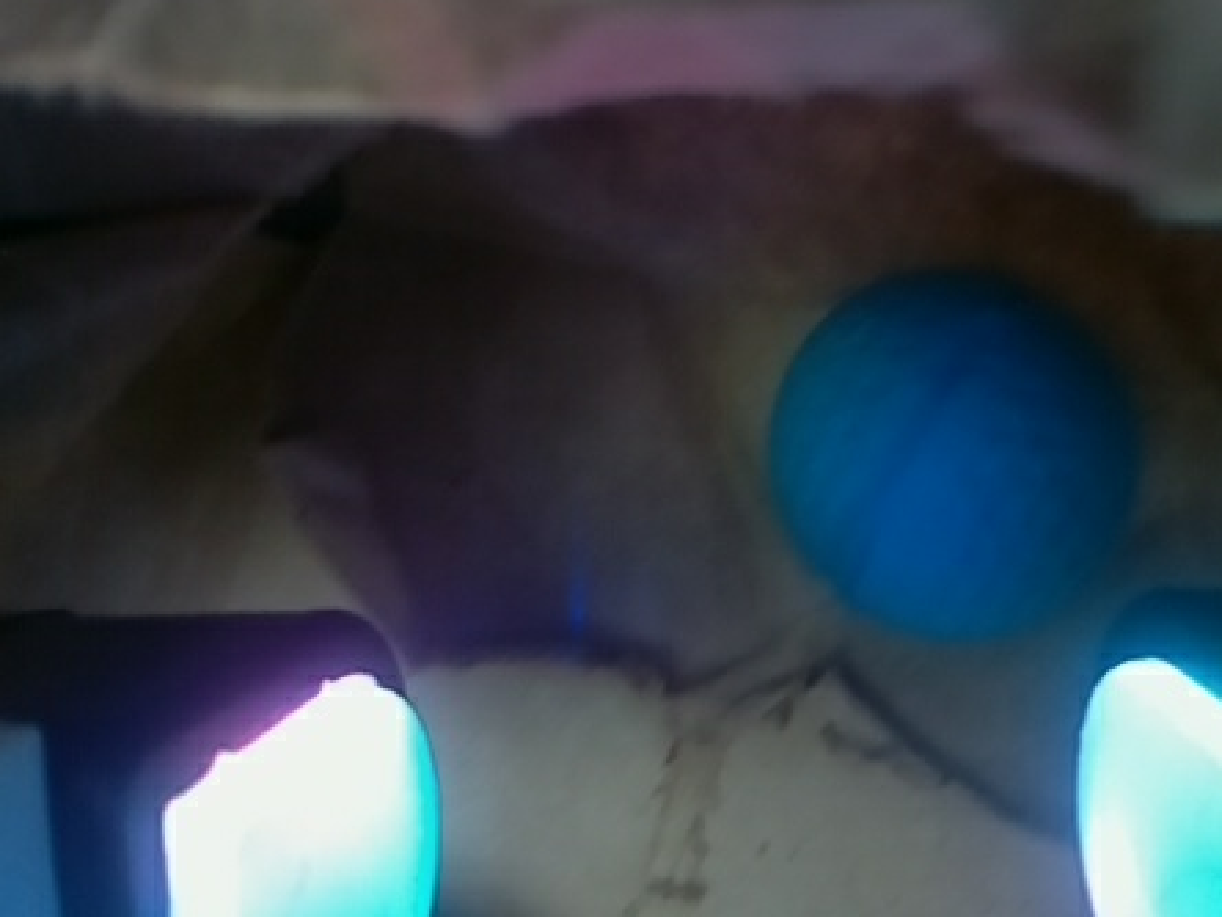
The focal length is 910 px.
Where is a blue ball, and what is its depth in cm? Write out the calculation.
Location: (959, 452)
Edge pixels: (827, 579), (1078, 327)
Apparent size = √((1078 − 827)² + (579 − 327)²) = 356 px
Physical size ≈ 3.7 cm
Depth = focal length × physical size ÷ apparent size = 910 × 3.7 ÷ 356 = 9.5 cm
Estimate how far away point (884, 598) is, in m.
0.09
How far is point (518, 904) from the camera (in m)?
0.11
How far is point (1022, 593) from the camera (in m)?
0.09
